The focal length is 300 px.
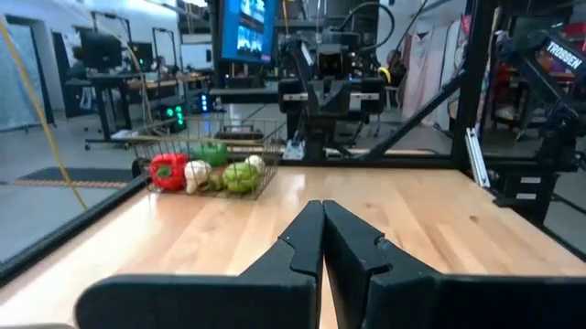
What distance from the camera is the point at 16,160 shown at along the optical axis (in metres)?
3.60

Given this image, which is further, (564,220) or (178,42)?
(178,42)

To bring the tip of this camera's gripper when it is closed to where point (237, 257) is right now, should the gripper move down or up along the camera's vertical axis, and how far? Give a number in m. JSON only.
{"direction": "down", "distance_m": 0.103}

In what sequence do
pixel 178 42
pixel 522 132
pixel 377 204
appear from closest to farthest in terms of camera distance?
pixel 377 204 < pixel 522 132 < pixel 178 42

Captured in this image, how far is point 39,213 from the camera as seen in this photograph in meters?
2.34

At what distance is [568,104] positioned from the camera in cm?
67.6

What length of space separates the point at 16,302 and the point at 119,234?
0.14m

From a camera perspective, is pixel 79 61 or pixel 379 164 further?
pixel 79 61

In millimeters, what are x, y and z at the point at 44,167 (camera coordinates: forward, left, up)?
(3354, 2870, -1)

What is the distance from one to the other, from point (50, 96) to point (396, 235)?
22.805ft

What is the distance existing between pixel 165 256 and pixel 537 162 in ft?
2.88

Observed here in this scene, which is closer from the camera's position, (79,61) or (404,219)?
(404,219)

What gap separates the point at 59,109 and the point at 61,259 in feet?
21.82

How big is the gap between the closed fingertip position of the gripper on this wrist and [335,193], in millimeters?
504

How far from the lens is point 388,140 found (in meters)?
0.75

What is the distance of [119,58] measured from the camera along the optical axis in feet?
14.08

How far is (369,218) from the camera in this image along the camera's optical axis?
1.656ft

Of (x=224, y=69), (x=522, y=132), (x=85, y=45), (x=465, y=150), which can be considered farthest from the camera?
(x=522, y=132)

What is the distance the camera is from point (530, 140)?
4.48 metres

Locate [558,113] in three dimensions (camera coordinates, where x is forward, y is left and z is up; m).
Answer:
(0.697, -0.623, 0.128)

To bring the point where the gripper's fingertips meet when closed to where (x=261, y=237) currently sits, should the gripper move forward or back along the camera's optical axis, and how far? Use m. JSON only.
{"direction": "forward", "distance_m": 0.342}

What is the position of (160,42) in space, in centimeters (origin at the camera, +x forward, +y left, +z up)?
(529.3, 242.2, 225.2)

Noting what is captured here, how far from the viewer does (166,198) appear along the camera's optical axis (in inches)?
22.89

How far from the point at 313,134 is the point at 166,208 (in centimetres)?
38.7

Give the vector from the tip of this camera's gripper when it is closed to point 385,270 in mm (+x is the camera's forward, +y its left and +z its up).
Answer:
(-50, -8, -2)

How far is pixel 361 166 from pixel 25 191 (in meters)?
3.35

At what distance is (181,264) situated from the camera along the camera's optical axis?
389 millimetres
